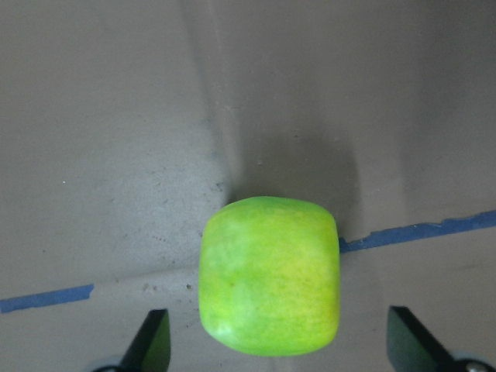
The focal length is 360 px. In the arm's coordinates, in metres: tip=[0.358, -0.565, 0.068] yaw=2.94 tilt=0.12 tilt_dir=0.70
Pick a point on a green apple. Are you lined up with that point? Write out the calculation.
Green apple: pixel (269, 273)
Going straight down, the gripper lands at: (277, 318)
Gap right in the picture ≈ -0.004 m
Gap up in the picture ≈ 0.019 m
Picture right, in the arm's axes = (cos(yaw), sin(yaw)) = (cos(2.94), sin(2.94)) = (-0.980, 0.200)
Picture up, in the arm's axes = (-sin(yaw), cos(yaw)) = (-0.200, -0.980)
Move = gap right × picture right + gap up × picture up = -0.004 × (-0.980, 0.200) + 0.019 × (-0.200, -0.980) = (0.000, -0.019) m
Target = tip + move = (0.358, -0.565) + (0.000, -0.019) = (0.358, -0.584) m
Distance to move = √(0.000² + (-0.019)²) = 0.019 m
Lined up (within 0.02 m)? 0.019 < 0.02, so yes
